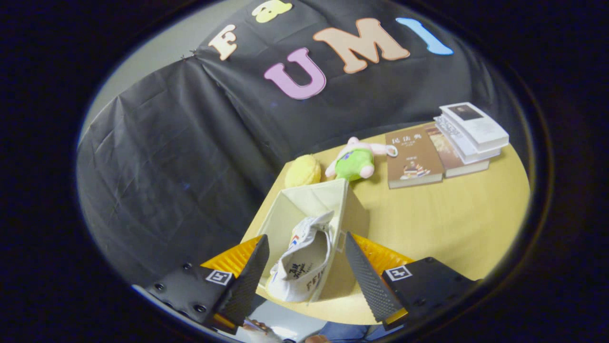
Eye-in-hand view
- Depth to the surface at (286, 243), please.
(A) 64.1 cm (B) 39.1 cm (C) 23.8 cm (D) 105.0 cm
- (B)
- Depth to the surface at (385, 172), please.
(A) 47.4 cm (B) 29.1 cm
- (A)
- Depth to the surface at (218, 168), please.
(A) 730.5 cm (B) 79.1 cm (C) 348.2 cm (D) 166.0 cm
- (B)
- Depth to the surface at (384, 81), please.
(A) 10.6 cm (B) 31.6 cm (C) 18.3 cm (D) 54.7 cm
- (D)
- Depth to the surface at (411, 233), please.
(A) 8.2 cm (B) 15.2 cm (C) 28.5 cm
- (C)
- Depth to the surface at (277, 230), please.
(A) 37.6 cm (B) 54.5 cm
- (A)
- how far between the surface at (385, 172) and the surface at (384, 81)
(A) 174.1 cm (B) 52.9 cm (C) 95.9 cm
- (B)
